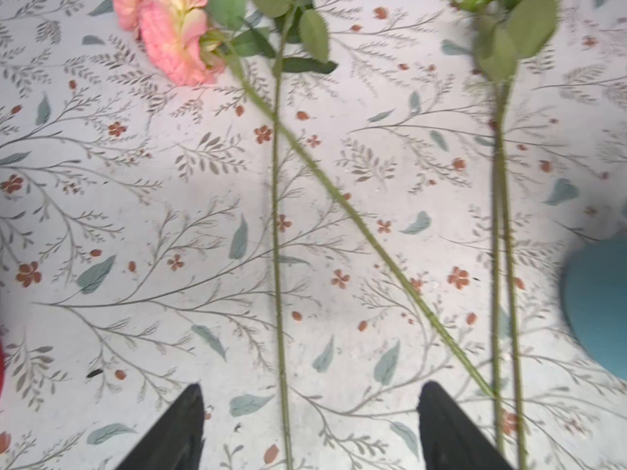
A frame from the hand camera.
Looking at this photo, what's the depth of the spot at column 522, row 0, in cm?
Close to 29.5cm.
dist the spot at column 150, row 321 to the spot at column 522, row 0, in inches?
Just about 16.5in.
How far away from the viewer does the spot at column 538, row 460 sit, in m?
Estimated at 0.229m.
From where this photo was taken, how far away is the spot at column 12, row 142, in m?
It's 0.271m away.
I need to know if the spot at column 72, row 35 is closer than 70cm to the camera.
yes
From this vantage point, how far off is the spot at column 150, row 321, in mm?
It's roughly 241mm from the lens.
